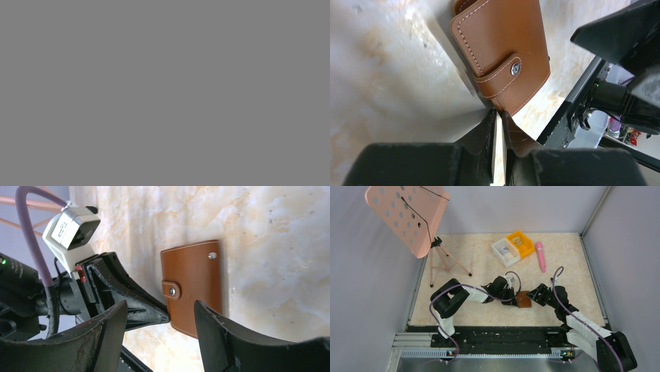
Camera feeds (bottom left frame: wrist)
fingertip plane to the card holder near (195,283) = 3.3 cm
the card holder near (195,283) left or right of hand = Right
